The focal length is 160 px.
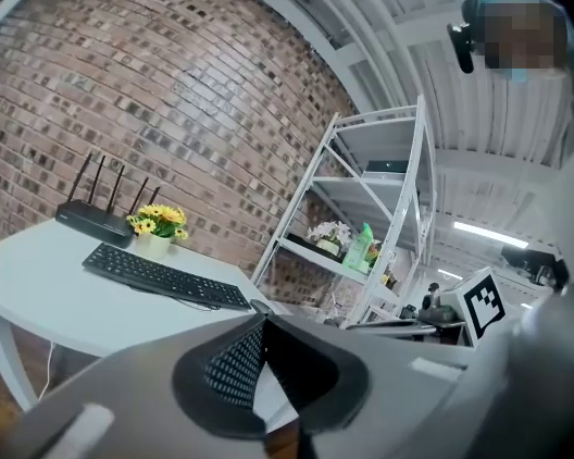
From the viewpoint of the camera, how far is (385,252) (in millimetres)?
538

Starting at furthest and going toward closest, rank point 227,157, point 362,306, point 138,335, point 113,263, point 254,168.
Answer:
point 254,168, point 227,157, point 362,306, point 113,263, point 138,335

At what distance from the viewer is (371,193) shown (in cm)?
66.0

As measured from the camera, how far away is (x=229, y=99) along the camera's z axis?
0.65 m

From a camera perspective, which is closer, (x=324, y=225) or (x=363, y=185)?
(x=363, y=185)

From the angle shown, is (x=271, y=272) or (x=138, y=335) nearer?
(x=138, y=335)

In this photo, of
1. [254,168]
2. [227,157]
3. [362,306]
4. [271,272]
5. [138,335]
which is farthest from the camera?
[271,272]

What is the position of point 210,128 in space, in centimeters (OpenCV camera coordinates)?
(-33.8, -46.8, 63.5)

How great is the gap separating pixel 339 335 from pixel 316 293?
1.50 m

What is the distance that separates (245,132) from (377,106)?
6.102ft

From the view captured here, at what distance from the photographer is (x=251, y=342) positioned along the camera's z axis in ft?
0.28

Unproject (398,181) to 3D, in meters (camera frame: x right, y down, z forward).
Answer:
(0.473, -0.202, 0.631)

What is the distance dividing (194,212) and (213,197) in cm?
11.8

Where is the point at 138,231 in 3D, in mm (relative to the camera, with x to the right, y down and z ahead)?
(-410, 3, 349)

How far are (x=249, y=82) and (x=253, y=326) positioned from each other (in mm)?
1035

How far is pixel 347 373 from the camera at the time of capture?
1.76 inches

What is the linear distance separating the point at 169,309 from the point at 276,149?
890 mm

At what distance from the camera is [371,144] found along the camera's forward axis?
3.331ft

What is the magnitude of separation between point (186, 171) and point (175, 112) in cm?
27.2

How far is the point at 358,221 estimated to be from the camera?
1327mm

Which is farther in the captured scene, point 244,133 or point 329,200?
point 329,200

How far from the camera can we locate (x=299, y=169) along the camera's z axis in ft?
3.31

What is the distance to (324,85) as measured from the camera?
0.99 metres
